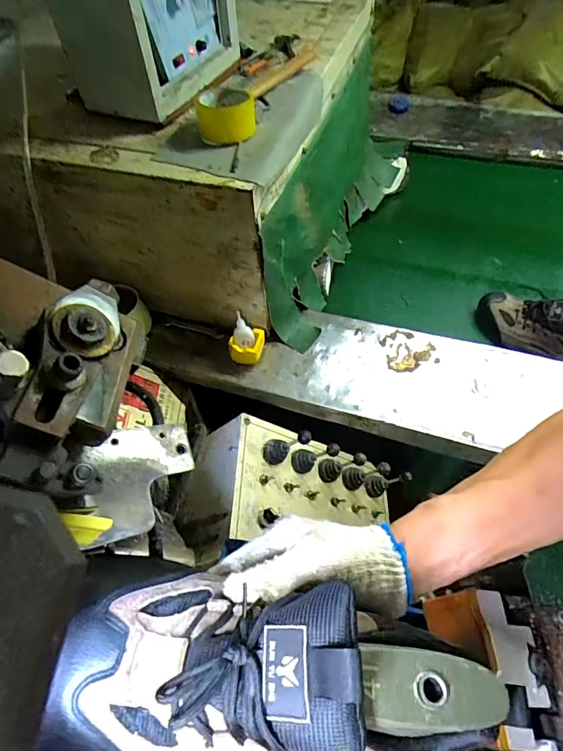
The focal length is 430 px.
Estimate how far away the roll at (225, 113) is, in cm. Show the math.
Opposite edges: (196, 117), (256, 117)
Real size ≈ 10.1 cm
Apparent size = 256 - 196 = 60 px
Distance = focal length × real size / apparent size = 430 × 10.1 / 60 = 72.4 cm
